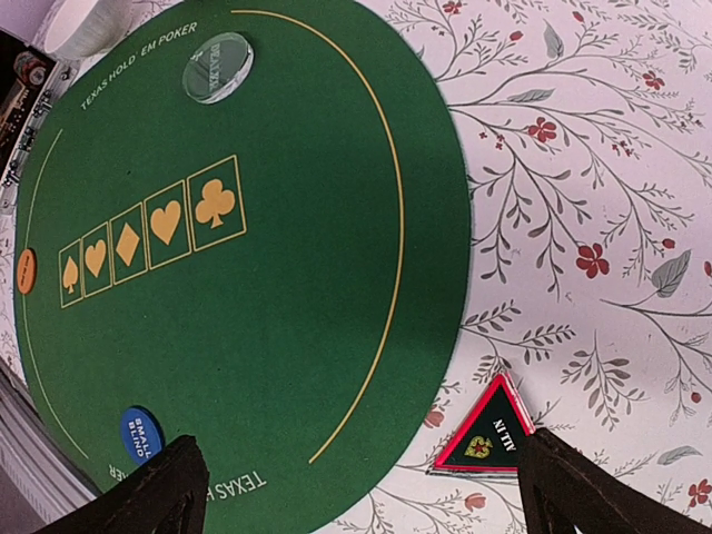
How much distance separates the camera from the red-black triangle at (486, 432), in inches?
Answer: Close to 6.7 inches.
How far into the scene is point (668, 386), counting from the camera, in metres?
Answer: Approximately 0.148 metres.
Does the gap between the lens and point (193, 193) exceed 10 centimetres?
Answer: Yep.
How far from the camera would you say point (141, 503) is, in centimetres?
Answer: 6.2 centimetres from the camera.
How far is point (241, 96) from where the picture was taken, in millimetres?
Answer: The camera is 240 millimetres from point (241, 96).
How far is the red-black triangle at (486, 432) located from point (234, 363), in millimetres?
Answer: Estimated: 149 millimetres.
